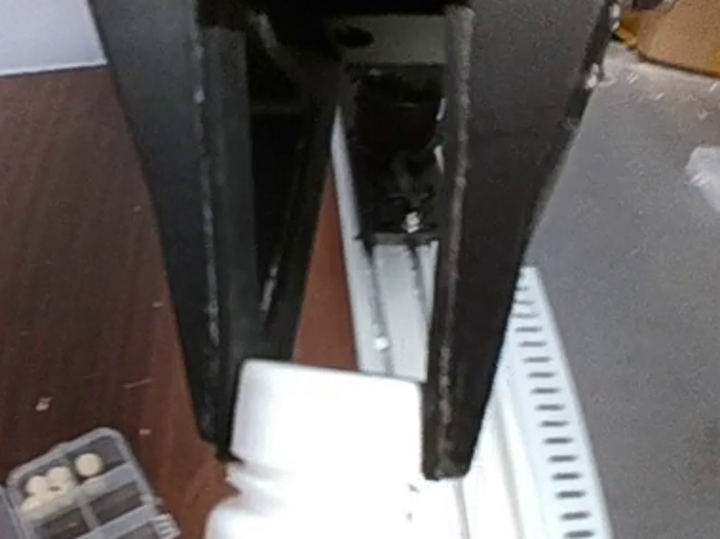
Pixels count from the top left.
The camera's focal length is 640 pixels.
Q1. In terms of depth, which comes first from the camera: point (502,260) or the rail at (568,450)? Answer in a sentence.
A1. Point (502,260) is in front.

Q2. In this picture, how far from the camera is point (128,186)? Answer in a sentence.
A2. Point (128,186) sits about 44.6 centimeters away.

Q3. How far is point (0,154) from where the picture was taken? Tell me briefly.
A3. Estimated at 46.3 centimeters.

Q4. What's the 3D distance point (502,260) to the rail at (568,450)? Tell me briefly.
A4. About 31.4 centimeters, straight-line.

